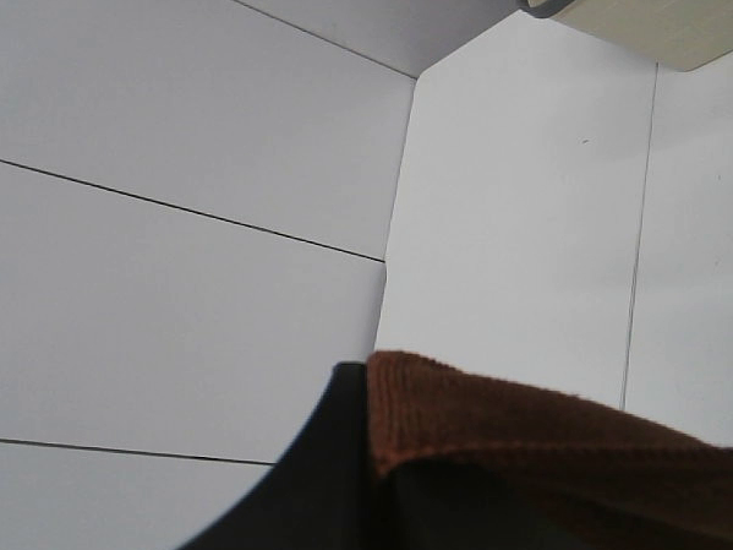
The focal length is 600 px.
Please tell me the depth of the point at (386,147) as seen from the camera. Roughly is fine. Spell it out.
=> Fifty inches
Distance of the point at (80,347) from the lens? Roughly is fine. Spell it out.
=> Thirty-eight inches
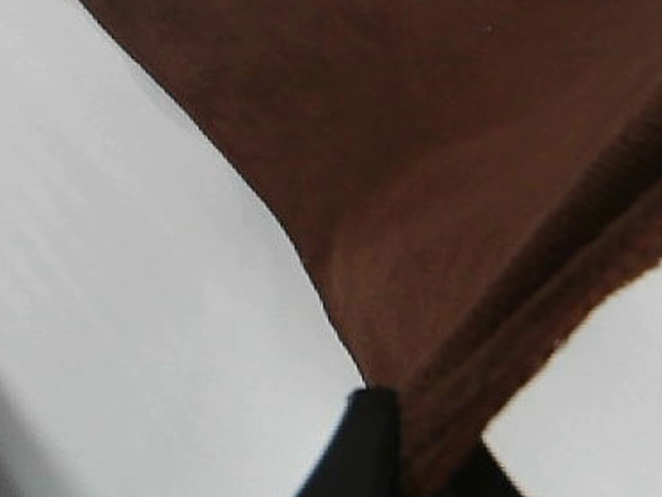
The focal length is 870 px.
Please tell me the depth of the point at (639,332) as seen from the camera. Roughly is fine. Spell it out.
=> Seventeen inches
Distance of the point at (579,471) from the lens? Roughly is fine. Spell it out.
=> Seventeen inches
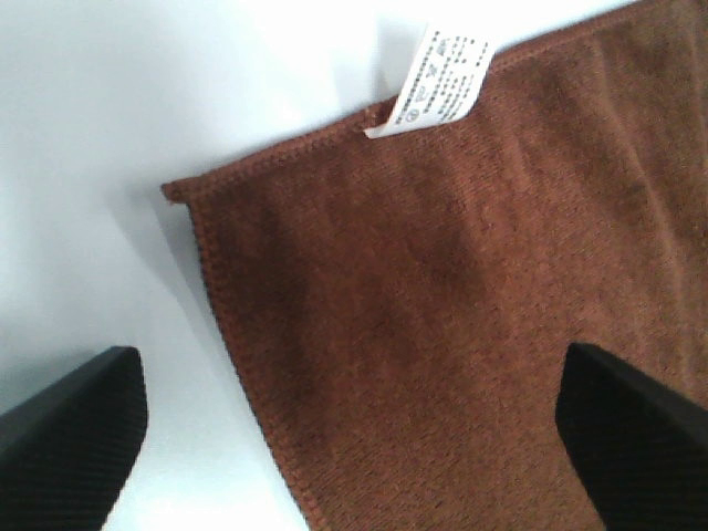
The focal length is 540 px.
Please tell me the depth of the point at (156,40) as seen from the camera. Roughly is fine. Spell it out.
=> Five inches
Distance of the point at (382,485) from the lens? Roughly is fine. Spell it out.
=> Six inches
